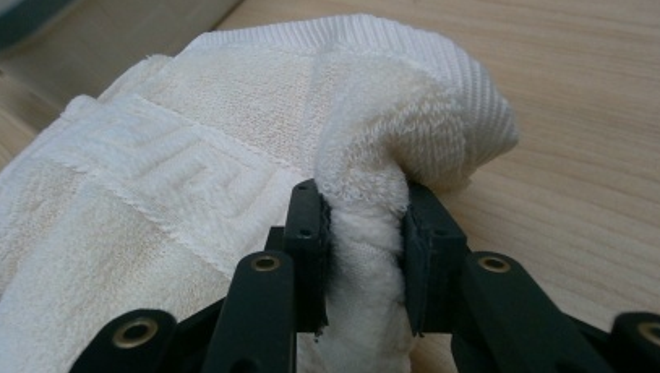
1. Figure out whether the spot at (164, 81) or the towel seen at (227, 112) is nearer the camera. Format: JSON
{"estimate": "towel seen at (227, 112)"}
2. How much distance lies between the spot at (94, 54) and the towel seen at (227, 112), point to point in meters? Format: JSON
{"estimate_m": 0.156}
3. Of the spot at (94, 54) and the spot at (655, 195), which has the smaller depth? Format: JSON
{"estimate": "spot at (655, 195)"}
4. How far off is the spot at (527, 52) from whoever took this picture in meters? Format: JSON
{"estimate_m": 0.180}
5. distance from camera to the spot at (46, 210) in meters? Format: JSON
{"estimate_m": 0.117}
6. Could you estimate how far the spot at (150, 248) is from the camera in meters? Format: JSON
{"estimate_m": 0.093}
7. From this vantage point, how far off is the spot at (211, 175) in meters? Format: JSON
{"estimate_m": 0.105}
